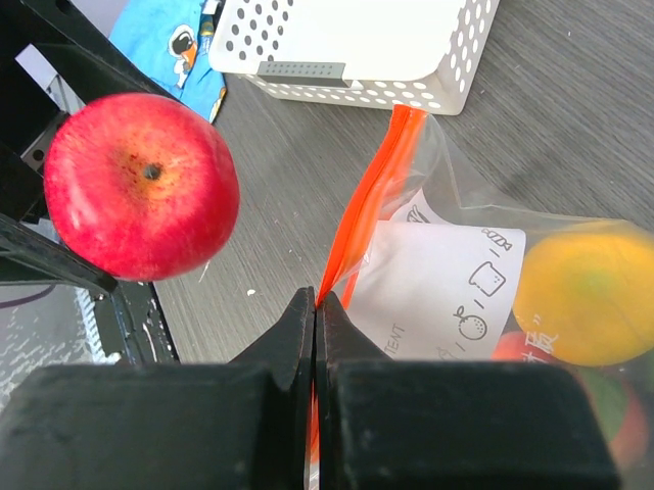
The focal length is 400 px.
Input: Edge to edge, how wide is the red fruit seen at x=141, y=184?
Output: 2.8 in
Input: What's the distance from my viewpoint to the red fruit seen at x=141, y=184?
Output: 6.0 in
